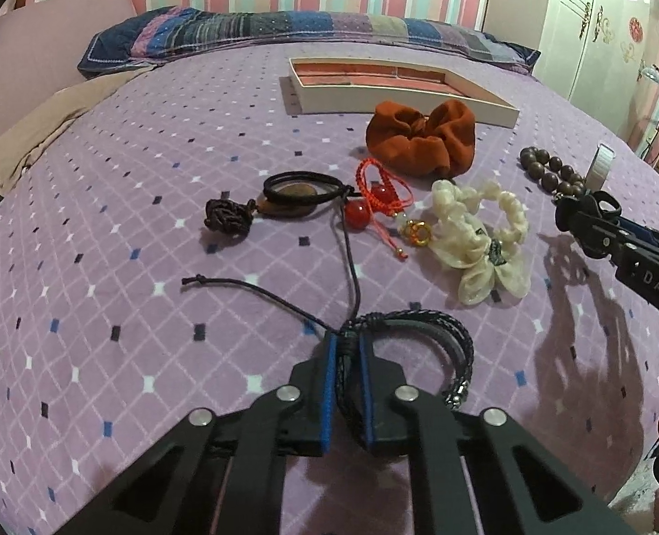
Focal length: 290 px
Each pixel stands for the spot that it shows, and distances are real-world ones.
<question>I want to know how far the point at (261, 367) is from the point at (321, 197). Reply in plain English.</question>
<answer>It's about 11 centimetres.</answer>
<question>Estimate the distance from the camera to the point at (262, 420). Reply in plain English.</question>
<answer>Its depth is about 6 centimetres.</answer>
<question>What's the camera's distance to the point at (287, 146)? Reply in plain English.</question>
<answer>It's 24 centimetres away.</answer>
